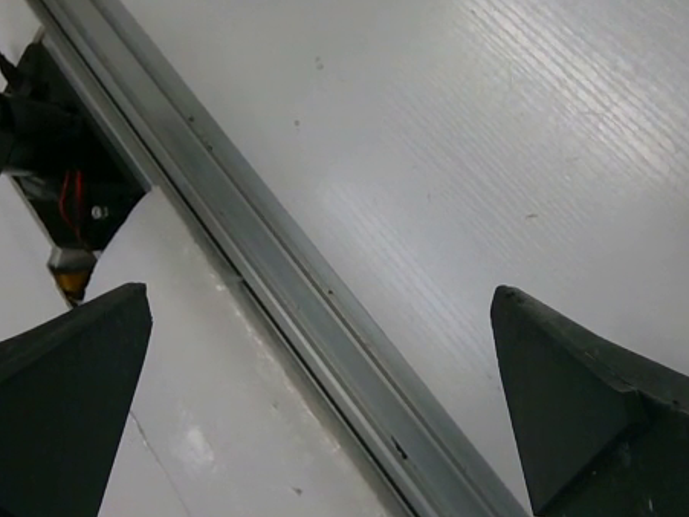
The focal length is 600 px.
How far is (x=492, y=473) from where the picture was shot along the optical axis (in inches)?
12.91

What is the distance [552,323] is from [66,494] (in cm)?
9.4

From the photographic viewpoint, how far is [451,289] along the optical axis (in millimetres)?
333

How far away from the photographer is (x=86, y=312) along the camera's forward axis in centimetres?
12.0

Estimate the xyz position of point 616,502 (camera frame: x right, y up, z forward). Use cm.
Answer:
(3.7, -3.3, 8.4)

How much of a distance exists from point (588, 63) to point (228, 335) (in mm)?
276

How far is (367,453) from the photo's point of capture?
37.2cm

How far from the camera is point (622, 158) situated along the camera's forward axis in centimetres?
28.5

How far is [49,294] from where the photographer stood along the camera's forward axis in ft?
1.719

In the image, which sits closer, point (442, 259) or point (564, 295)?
point (564, 295)

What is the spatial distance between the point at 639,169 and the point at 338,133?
0.171 m

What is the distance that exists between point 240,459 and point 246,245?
0.144 metres

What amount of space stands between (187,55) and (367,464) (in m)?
0.308

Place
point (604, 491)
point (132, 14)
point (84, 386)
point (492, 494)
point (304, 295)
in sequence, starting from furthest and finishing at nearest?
point (132, 14), point (304, 295), point (492, 494), point (84, 386), point (604, 491)

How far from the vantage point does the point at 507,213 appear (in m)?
0.315

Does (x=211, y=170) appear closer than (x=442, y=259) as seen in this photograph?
No

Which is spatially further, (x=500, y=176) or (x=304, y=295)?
(x=304, y=295)

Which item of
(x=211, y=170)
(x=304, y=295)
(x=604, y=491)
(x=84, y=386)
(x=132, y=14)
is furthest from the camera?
(x=132, y=14)

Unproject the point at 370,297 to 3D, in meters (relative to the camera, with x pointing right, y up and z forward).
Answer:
(0.015, -0.023, 0.359)

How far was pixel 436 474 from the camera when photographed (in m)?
0.348

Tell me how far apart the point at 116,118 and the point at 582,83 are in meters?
0.356

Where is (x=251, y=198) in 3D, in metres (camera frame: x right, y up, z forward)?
(-0.064, 0.042, 0.413)

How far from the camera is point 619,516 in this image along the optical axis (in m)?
0.083
